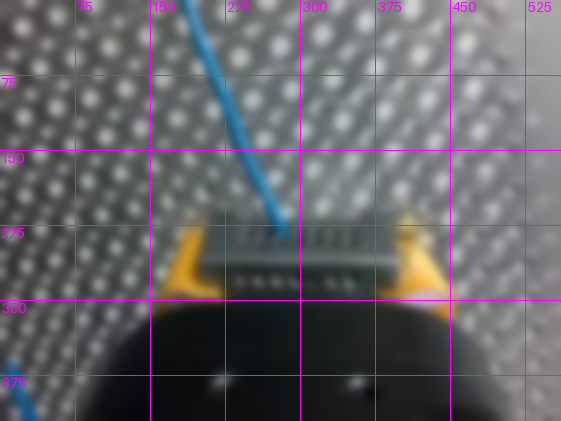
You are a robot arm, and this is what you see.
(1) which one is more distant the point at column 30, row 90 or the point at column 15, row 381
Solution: I'd go with the point at column 15, row 381.
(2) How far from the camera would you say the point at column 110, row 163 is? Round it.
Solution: 29cm.
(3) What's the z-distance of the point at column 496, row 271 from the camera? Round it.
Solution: Depth: 27cm.
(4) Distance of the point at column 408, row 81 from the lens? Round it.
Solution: The depth is 25cm.
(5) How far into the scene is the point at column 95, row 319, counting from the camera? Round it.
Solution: Close to 33cm.
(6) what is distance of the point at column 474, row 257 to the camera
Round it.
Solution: About 27cm.
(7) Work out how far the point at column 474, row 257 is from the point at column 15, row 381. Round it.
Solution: Roughly 30cm in a straight line.
